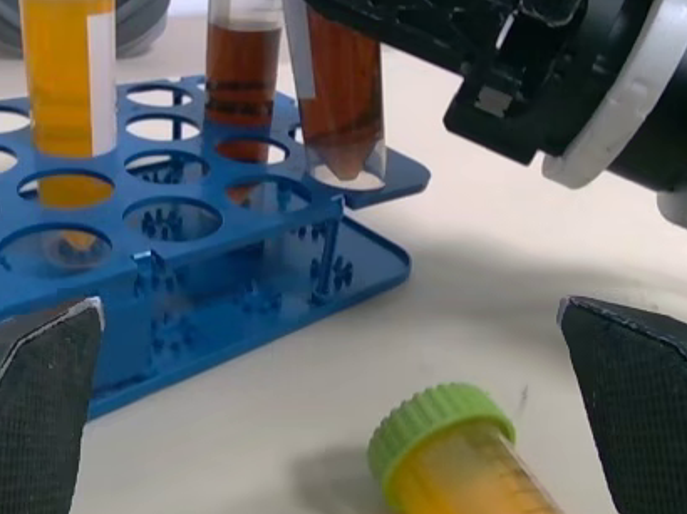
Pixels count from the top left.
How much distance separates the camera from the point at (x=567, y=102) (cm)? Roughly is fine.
18cm
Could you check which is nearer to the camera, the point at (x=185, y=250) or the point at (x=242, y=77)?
The point at (x=185, y=250)
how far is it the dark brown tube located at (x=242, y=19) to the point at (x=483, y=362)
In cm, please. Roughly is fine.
15cm
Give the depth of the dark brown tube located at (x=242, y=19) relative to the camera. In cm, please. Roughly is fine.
25cm
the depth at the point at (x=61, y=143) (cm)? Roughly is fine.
22cm
